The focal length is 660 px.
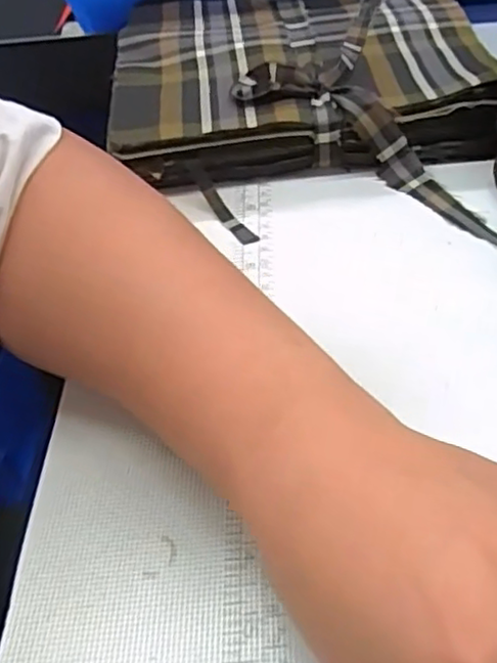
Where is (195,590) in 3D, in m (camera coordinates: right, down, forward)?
(-0.018, 0.093, 0.255)

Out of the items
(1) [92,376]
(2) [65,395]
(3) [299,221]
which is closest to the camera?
(1) [92,376]

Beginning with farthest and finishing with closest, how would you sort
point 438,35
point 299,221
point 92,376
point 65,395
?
point 438,35, point 299,221, point 65,395, point 92,376

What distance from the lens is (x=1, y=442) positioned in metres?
0.85

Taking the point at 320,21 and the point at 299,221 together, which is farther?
the point at 320,21

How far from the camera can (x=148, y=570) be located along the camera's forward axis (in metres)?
0.26

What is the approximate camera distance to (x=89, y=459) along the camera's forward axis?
11.81 inches

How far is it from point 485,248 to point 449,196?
4.4cm

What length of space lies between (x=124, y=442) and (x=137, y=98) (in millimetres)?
243

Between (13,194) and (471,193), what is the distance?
0.25m

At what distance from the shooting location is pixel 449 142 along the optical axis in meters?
0.39

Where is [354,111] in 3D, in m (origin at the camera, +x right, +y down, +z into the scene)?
(0.064, -0.134, 0.381)

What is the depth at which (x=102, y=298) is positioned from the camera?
263 millimetres

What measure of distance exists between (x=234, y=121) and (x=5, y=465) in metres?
0.61

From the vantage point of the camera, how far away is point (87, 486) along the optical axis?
29.2cm

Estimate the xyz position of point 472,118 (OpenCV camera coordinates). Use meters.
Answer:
(0.139, -0.132, 0.383)

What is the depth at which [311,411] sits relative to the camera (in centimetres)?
21.3

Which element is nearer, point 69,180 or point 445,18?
point 69,180

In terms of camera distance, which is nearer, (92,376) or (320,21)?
(92,376)

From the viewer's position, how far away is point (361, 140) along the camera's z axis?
38.8cm

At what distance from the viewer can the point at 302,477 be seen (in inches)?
7.84

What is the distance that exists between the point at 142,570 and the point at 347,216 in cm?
22.0

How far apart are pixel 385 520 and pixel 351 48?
0.34 m
